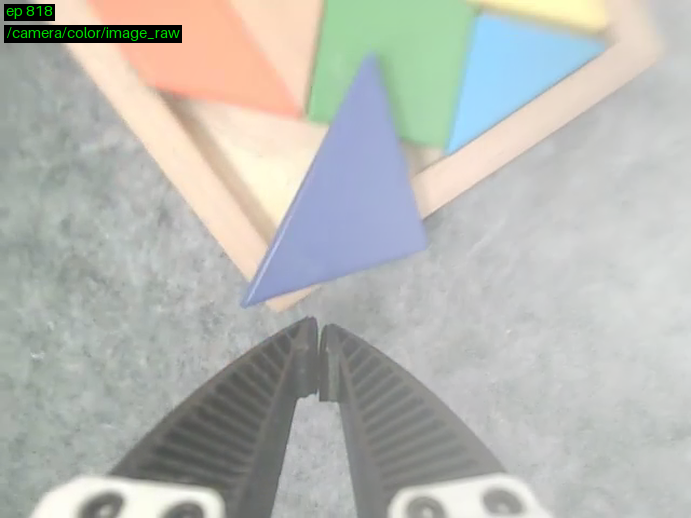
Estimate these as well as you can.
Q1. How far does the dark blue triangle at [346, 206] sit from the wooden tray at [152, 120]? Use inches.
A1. 2.0 inches

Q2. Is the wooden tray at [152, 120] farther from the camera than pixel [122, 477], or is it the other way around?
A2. The wooden tray at [152, 120]

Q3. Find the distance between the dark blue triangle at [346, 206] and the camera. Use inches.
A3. 4.7 inches

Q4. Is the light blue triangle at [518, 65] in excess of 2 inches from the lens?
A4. Yes

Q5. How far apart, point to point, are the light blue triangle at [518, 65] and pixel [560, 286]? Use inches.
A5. 2.5 inches

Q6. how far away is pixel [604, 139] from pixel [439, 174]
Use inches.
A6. 1.9 inches

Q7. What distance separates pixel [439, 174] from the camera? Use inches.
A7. 5.0 inches

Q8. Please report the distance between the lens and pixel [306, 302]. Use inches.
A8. 5.5 inches

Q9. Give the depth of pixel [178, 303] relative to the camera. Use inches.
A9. 5.3 inches

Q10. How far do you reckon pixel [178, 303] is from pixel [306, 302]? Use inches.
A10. 1.4 inches

